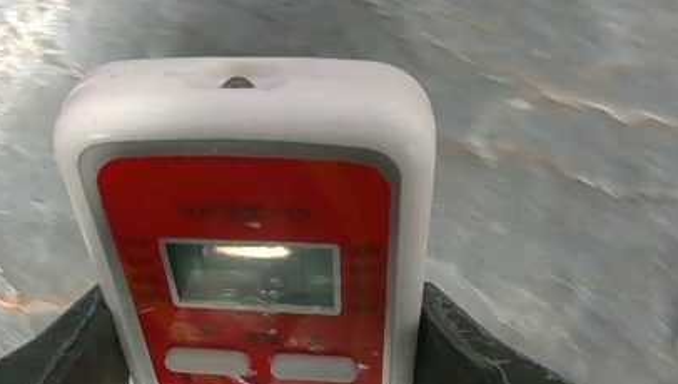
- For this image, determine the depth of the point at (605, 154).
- about 8.6 inches
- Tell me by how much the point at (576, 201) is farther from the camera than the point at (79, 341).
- about 4.3 inches
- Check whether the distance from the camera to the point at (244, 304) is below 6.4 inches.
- yep
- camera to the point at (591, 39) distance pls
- about 8.2 inches
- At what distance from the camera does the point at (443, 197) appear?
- about 8.3 inches
